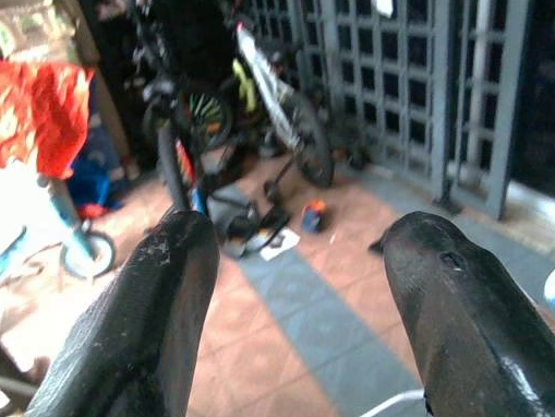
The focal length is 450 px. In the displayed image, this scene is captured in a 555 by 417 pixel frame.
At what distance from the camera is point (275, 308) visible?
121.7 cm

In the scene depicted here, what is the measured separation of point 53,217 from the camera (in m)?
1.297

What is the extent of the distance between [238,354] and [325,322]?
0.237m

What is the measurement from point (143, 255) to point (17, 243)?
57.98 inches

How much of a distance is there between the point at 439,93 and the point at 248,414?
988mm

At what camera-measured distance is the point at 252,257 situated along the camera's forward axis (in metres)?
1.407

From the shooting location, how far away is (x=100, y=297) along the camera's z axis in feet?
0.250

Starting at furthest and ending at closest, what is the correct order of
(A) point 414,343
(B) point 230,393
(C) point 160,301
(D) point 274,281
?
1. (D) point 274,281
2. (B) point 230,393
3. (A) point 414,343
4. (C) point 160,301

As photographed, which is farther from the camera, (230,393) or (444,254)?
(230,393)

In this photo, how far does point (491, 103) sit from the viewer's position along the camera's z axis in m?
1.218

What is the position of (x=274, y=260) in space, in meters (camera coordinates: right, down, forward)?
(-0.009, 0.161, 1.371)

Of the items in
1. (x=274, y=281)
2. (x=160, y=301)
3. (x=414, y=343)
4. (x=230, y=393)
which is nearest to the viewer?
(x=160, y=301)

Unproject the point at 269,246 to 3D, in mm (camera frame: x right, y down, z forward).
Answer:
(-23, 122, 1428)

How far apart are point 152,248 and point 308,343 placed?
108.4cm

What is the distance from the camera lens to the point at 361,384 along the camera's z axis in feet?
3.265

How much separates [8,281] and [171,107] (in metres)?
0.823

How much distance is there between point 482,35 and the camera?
1145 millimetres

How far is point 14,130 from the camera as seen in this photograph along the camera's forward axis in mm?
1546

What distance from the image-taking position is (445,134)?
4.263 ft

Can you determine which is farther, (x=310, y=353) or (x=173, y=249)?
(x=310, y=353)

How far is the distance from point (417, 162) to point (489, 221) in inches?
12.45

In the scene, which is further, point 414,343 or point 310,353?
point 310,353

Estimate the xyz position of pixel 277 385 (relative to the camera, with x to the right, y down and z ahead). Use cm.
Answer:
(0.1, 41.4, 103.2)
